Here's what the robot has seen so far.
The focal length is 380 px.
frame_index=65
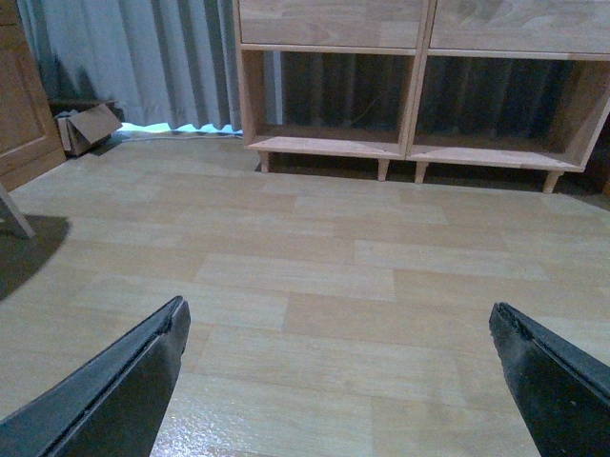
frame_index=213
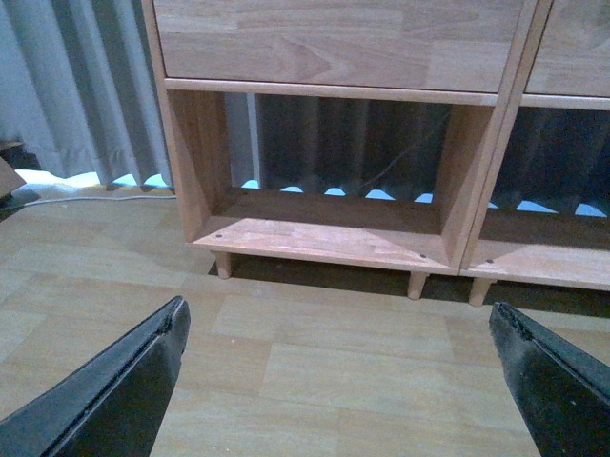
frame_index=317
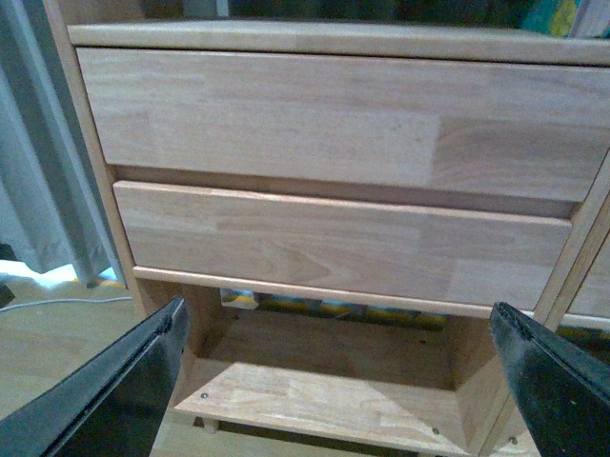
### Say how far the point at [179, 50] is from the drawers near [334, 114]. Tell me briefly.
~0.171 meters

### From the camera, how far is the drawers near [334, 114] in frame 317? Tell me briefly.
The camera is 0.387 meters from the drawers near [334, 114] in frame 317.

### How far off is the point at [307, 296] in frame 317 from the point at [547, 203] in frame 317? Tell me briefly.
Close to 0.307 meters.

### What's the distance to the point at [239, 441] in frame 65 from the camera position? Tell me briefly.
The point at [239, 441] in frame 65 sits about 0.590 meters away.

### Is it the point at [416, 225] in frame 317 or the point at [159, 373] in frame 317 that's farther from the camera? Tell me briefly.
Probably the point at [416, 225] in frame 317.

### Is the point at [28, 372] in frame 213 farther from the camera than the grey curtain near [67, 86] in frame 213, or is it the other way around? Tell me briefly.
The grey curtain near [67, 86] in frame 213 is the farther one.

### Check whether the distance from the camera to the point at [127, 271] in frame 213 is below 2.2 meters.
Yes

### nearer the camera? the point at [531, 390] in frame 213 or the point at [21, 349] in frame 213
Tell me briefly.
The point at [531, 390] in frame 213 is nearer.

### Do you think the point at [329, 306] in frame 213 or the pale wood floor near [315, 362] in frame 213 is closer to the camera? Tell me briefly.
Going with the pale wood floor near [315, 362] in frame 213.

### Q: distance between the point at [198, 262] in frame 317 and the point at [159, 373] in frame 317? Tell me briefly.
About 0.452 meters apart.

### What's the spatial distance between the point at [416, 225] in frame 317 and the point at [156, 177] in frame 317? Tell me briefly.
Approximately 0.322 meters.

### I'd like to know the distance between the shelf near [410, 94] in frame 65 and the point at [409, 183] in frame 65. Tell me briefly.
I'd say 0.313 meters.

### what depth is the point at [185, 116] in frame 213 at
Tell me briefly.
Maybe 0.742 meters.

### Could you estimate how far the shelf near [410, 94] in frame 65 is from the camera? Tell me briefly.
Roughly 1.313 meters from the viewpoint.

